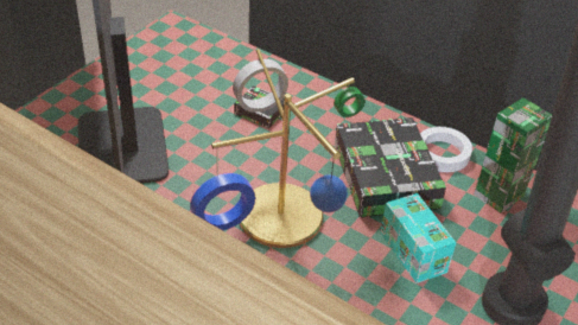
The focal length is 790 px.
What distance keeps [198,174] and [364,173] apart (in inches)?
12.42

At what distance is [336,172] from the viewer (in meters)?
1.53

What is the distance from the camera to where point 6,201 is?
866mm

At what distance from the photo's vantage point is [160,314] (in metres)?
0.79

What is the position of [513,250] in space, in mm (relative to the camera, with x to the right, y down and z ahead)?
(337, 133, 1208)

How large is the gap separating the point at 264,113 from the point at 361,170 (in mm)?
264

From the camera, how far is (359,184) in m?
1.43

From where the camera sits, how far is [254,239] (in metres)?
1.39

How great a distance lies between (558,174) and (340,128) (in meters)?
0.54

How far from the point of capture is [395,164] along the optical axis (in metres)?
1.47

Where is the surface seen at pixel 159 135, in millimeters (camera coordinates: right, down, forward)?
(-258, -53, 1570)

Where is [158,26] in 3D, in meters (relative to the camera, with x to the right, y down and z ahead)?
(-0.309, -0.321, 1.872)

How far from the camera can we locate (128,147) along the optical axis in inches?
59.97

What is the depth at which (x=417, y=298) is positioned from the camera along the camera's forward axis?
1318mm

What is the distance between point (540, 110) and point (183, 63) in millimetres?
782

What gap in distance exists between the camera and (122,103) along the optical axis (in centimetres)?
145.0
